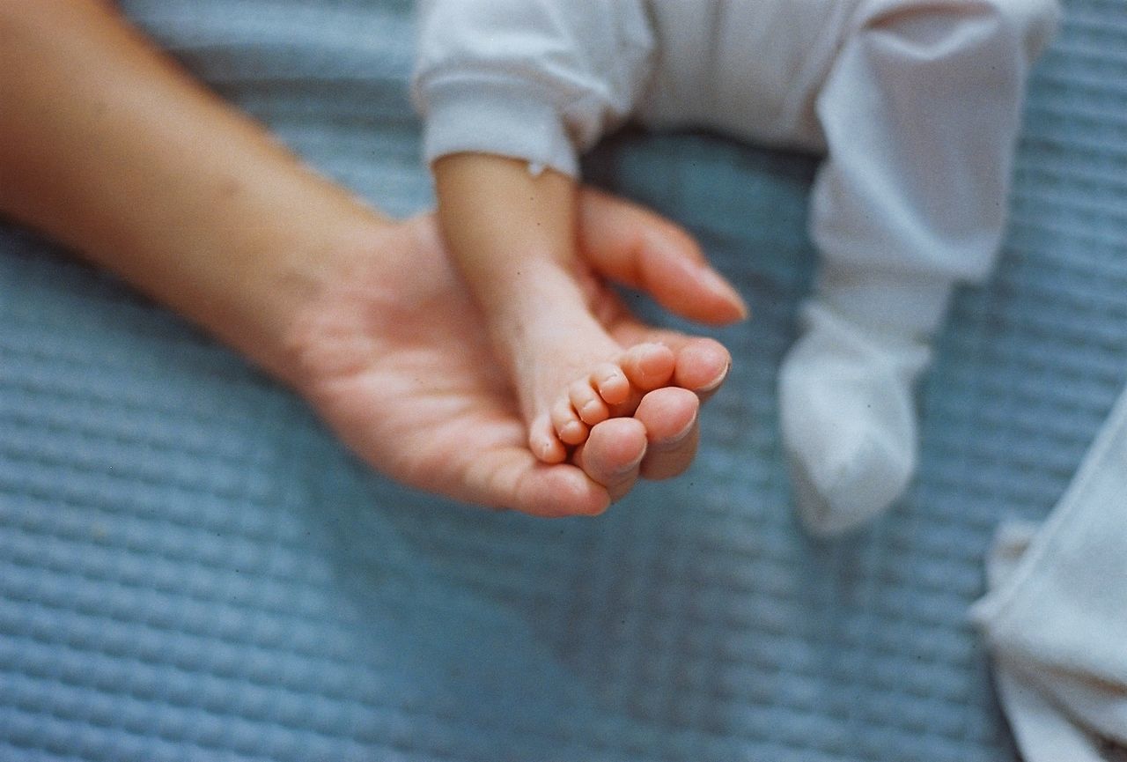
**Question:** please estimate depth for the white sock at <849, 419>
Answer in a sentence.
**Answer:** I'd estimate 21.1 inches.

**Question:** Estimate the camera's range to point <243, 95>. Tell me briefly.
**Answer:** Close to 23.5 inches.

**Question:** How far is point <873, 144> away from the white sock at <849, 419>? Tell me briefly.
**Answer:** Looks like 3.7 inches.

